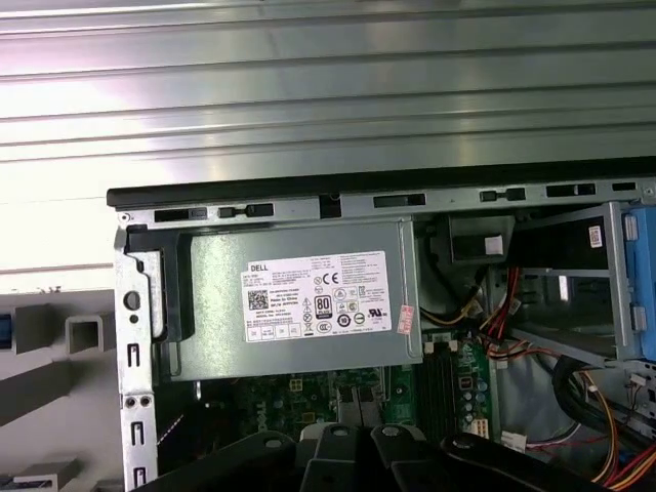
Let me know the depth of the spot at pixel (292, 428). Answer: Around 34.2 centimetres.
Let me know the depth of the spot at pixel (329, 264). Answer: Around 21.6 centimetres.
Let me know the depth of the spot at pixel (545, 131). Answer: Around 38.6 centimetres.
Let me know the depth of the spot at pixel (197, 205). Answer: Around 20.6 centimetres.
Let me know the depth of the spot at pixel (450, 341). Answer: Around 34.0 centimetres.
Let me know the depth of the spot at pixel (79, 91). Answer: Around 37.5 centimetres.
